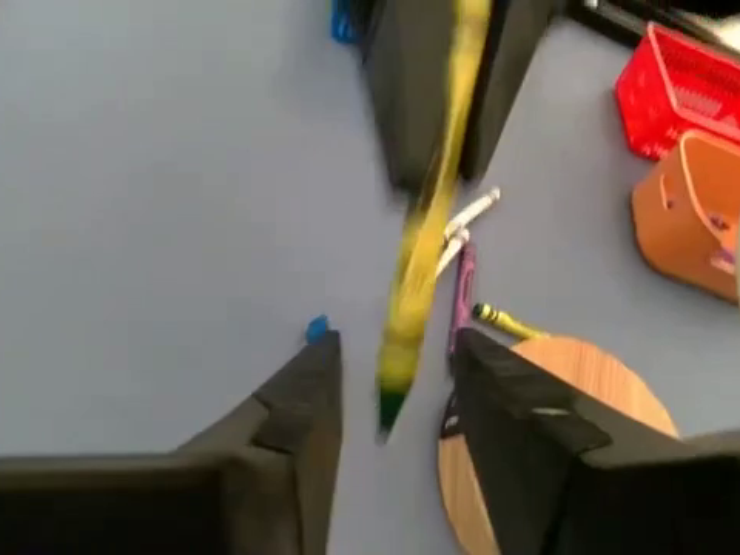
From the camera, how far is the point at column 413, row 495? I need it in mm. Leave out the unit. 250
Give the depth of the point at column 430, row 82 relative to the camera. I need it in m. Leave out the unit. 0.090
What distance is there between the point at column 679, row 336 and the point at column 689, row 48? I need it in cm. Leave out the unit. 28.2
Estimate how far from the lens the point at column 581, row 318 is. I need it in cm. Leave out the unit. 34.7
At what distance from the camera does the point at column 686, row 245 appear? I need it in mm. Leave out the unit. 363
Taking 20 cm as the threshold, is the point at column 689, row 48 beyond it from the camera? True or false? True.
